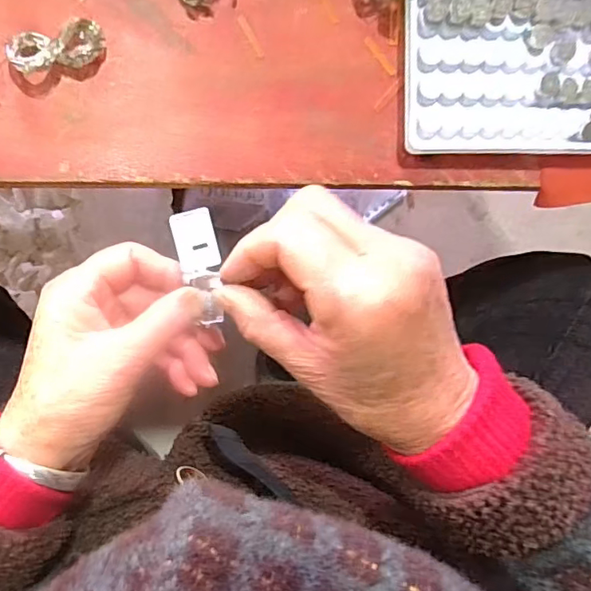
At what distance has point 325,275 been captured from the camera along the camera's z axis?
0.202 meters

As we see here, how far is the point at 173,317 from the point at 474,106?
0.193 metres

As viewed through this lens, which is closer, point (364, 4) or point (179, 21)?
point (179, 21)

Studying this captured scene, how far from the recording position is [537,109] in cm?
32.3

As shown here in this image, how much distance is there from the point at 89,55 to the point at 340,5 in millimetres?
128

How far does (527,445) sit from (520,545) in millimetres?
47

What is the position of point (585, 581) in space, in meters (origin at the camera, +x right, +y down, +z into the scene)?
(0.135, 0.138, 0.253)

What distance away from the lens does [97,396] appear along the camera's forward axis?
208 mm

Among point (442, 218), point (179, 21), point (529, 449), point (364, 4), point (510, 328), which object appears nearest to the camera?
point (529, 449)

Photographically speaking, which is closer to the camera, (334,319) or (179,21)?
(334,319)

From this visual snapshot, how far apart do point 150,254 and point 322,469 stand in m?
0.189

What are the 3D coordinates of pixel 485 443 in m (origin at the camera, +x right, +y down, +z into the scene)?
(0.081, 0.068, 0.238)

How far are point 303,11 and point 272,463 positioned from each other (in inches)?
9.84

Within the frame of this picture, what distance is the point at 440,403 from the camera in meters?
0.232

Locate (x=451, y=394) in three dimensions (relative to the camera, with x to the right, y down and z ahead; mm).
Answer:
(65, 46, 236)

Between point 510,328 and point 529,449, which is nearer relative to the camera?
point 529,449

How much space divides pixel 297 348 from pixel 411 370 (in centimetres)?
4.7

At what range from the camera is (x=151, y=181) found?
26.0cm

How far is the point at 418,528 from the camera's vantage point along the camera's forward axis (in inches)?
12.79

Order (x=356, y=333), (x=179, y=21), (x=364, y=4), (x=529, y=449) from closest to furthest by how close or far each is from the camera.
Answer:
1. (x=356, y=333)
2. (x=529, y=449)
3. (x=179, y=21)
4. (x=364, y=4)

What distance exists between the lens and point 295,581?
17.8cm

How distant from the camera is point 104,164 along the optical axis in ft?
0.825

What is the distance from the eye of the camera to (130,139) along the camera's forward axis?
25.7 centimetres
